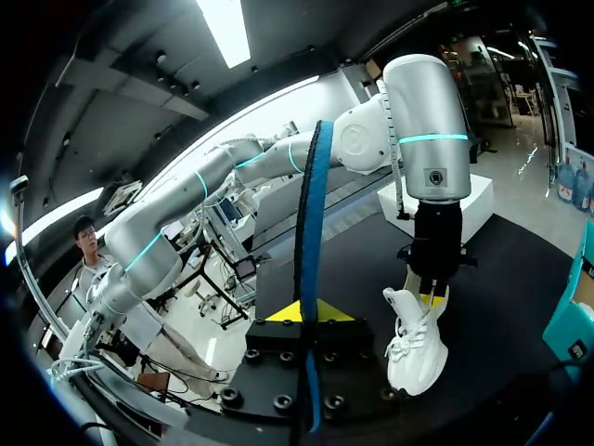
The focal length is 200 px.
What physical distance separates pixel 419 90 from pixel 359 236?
2.301 ft

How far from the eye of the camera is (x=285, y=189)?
2.32 metres

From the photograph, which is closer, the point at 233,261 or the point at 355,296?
the point at 355,296

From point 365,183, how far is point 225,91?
174.44 inches

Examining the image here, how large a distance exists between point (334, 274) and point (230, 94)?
4.86m

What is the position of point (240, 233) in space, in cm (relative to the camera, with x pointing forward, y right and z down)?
(249.2, -93.9, 6.6)

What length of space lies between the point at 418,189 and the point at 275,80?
4980mm

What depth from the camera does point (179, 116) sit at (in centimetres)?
331.4

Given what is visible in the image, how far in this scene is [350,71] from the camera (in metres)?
3.71

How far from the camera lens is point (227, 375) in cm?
124.3

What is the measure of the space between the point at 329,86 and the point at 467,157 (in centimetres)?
509.4

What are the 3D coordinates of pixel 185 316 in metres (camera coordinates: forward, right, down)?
(2.475, -2.064, 1.434)

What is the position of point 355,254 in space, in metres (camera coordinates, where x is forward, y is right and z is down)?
(0.745, 0.171, 0.099)

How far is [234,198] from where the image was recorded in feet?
14.10

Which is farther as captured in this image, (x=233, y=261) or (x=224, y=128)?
(x=224, y=128)

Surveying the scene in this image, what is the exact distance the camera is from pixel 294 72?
3592 millimetres

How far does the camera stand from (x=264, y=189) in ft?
13.45

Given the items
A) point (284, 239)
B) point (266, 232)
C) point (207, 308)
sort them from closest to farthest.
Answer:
1. point (284, 239)
2. point (266, 232)
3. point (207, 308)

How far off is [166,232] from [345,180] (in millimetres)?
5003

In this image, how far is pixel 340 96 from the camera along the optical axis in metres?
4.02

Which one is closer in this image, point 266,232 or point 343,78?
point 266,232

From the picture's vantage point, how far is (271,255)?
1100 mm

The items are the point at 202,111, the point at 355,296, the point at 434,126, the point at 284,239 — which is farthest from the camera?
the point at 202,111
